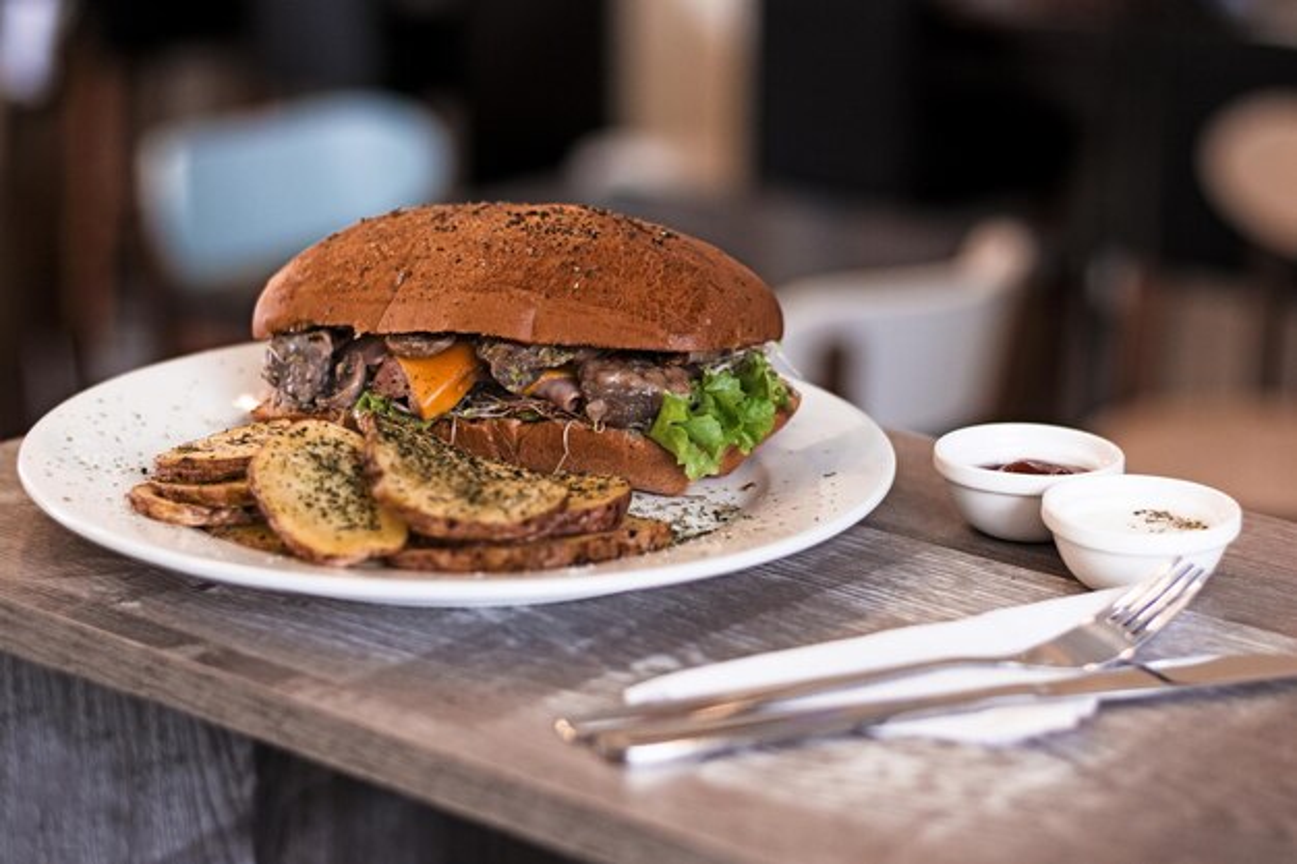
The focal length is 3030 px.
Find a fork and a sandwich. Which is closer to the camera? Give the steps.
Fork: pixel (1057, 649), depth ≈ 85.7 cm
Sandwich: pixel (531, 340), depth ≈ 102.0 cm
Depths: 85.7 < 102.0
Closer: fork
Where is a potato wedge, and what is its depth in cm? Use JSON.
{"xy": [537, 550], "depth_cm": 89.5}
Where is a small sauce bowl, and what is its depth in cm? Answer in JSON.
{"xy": [1138, 525], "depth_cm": 93.3}
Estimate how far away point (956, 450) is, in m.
0.993
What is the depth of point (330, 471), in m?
0.937
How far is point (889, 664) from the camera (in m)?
0.845
